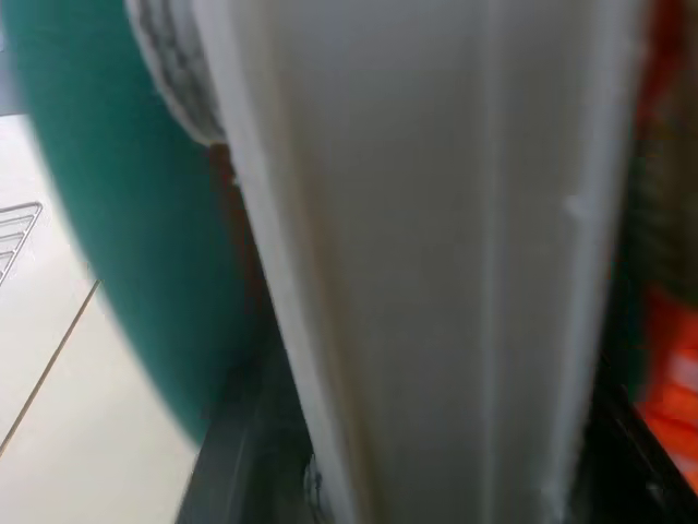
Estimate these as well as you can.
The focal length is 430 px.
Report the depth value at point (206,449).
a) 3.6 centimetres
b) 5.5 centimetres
b
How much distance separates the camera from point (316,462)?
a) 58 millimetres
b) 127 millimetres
a
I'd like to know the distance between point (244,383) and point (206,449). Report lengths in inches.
0.4 inches.
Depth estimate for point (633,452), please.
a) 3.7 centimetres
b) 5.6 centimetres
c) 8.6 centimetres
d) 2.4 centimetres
b
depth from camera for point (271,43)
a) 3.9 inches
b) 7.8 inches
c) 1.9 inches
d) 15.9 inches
c
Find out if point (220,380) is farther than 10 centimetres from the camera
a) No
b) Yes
a
